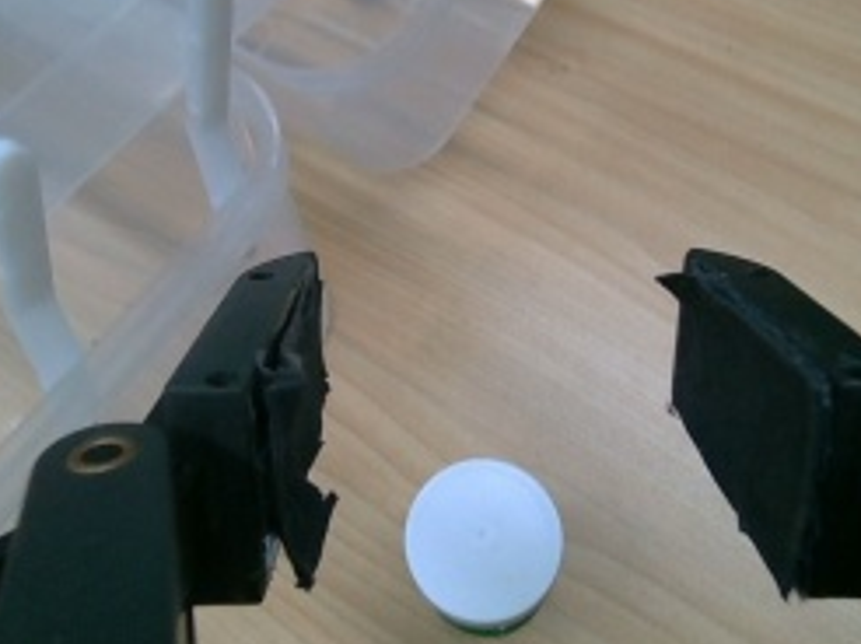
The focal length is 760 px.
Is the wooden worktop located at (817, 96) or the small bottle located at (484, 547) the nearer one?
I'd say the small bottle.
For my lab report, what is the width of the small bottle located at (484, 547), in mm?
That'd be about 40 millimeters.
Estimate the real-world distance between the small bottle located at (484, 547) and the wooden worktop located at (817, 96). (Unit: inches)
Looks like 9.7 inches.
